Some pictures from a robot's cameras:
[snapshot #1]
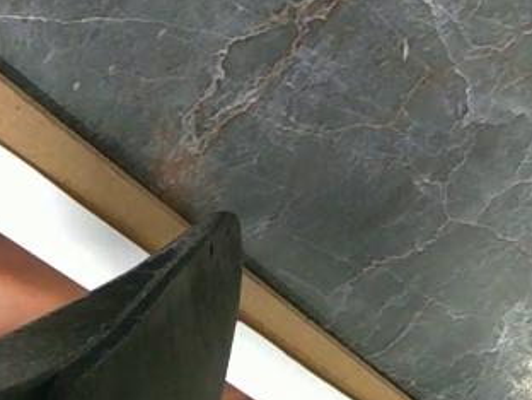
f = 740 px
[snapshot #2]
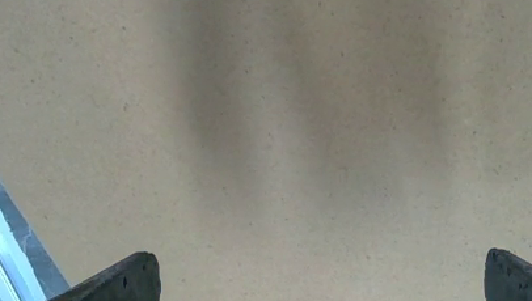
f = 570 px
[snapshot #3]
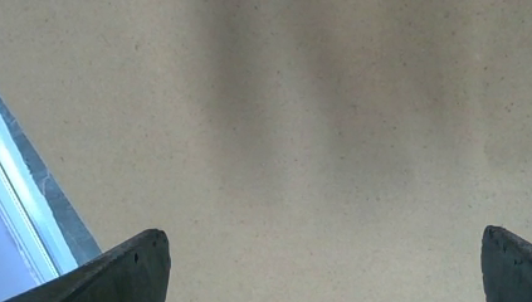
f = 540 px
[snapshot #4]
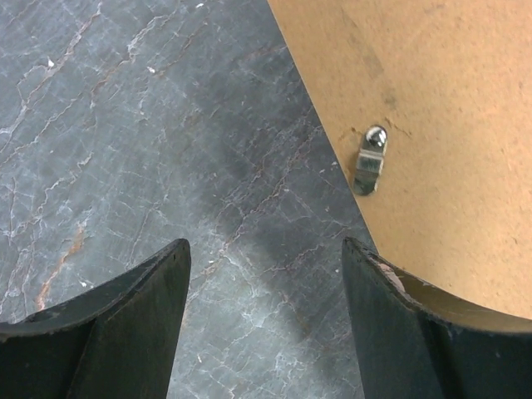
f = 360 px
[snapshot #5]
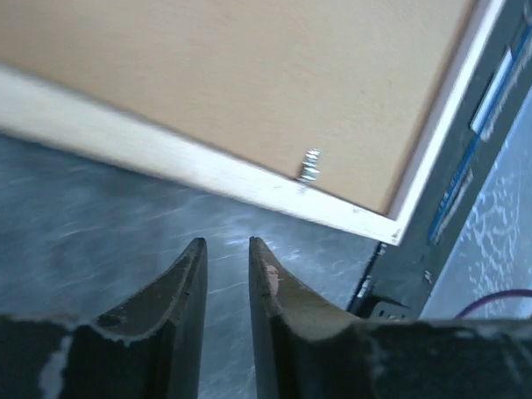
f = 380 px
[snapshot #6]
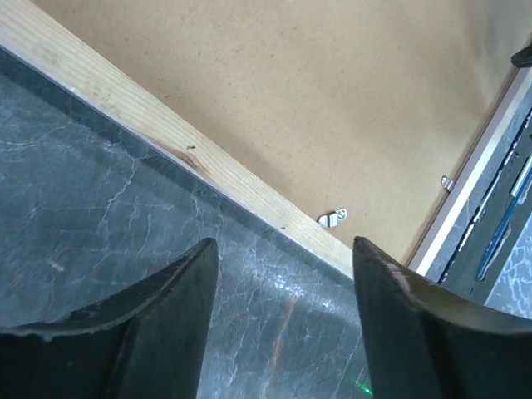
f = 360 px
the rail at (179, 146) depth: 5 inches
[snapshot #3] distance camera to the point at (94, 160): 8 inches
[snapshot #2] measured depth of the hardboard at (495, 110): 6 inches
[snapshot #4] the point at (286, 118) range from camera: 11 inches
